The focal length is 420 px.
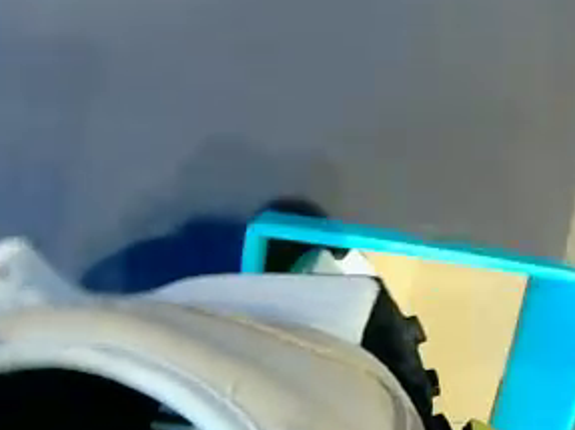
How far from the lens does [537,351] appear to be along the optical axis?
35.9cm

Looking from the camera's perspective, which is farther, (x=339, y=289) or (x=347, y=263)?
(x=347, y=263)

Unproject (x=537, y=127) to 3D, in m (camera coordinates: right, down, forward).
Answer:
(0.268, -0.106, 0.400)

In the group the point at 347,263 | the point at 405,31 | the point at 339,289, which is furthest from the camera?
the point at 405,31

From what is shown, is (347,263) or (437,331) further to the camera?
(437,331)

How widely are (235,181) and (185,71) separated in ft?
0.415

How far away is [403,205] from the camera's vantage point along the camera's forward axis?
413mm

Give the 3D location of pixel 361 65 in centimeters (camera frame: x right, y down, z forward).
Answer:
(6.6, -15.1, 40.3)

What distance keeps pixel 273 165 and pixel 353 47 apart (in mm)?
142

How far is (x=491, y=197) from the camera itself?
0.409 m

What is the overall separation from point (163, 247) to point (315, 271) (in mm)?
169

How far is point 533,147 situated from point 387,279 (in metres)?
0.220

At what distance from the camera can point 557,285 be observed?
348mm

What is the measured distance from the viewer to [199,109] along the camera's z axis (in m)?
0.412

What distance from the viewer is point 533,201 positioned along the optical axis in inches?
16.06

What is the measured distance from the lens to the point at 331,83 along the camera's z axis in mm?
405

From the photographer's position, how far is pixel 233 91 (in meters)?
0.409

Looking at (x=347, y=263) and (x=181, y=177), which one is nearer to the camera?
(x=347, y=263)

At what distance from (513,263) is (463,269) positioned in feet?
0.449

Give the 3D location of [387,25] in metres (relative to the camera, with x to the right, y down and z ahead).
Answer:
(0.089, -0.198, 0.398)

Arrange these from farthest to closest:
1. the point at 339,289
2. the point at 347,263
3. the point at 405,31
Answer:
the point at 405,31 → the point at 347,263 → the point at 339,289

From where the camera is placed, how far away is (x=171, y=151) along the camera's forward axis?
0.416 metres

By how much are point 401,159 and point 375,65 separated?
0.101 m
